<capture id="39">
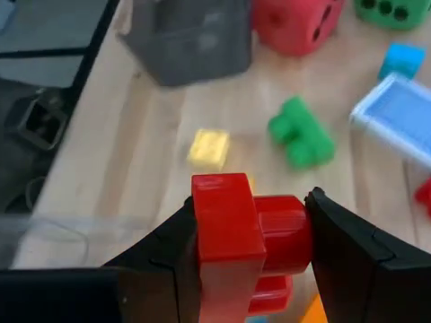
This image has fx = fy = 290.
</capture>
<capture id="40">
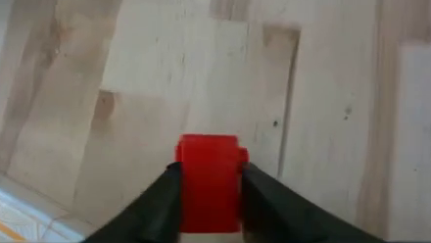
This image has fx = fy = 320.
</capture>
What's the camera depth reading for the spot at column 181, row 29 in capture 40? From the lens, the spot at column 181, row 29 in capture 40 is about 0.150 m away.
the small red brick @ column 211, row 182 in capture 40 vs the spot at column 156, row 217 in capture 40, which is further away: Given the small red brick @ column 211, row 182 in capture 40 and the spot at column 156, row 217 in capture 40, the farther one from the lens is the small red brick @ column 211, row 182 in capture 40.
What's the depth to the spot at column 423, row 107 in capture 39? The z-distance from the camera to the spot at column 423, row 107 in capture 39 is 0.253 m.
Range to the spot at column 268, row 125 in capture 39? The depth at the spot at column 268, row 125 in capture 39 is 0.279 m.
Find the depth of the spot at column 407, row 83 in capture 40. The distance from the camera to the spot at column 407, row 83 in capture 40 comes out to 0.145 m.
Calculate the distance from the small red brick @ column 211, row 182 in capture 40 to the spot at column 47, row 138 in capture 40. The distance separating the small red brick @ column 211, row 182 in capture 40 and the spot at column 47, row 138 in capture 40 is roughly 0.085 m.
